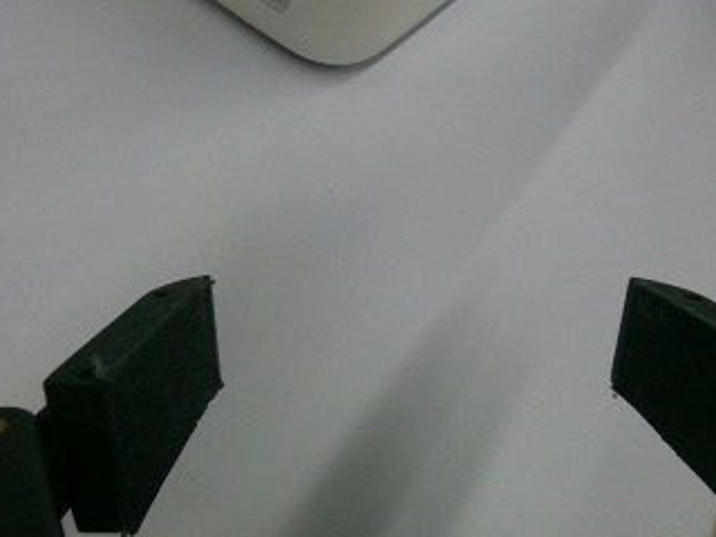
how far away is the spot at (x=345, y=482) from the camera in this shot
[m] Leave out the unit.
0.151
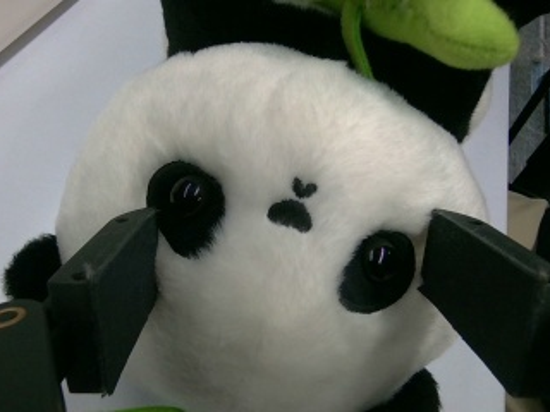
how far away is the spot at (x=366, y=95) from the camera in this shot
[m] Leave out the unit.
0.097
